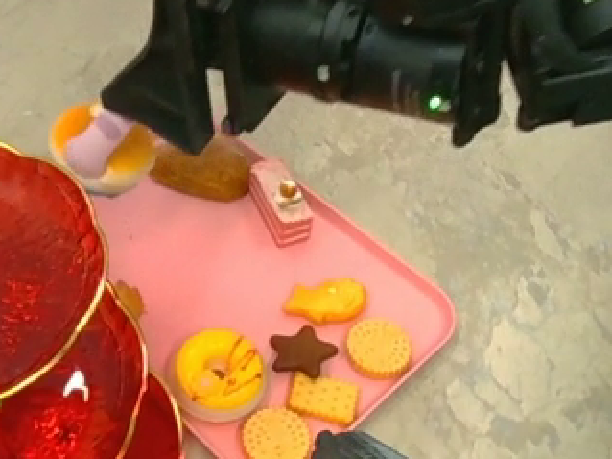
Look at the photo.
**Question:** Compute the depth of point (467, 91) in camera coordinates.
**Answer:** 39 cm.

**Question:** Point (470, 273) or point (73, 415), which one's closer?
**Answer:** Point (73, 415).

**Question:** Need to know how much deeper point (327, 81) is than point (29, 333).
**Answer:** 7 cm.

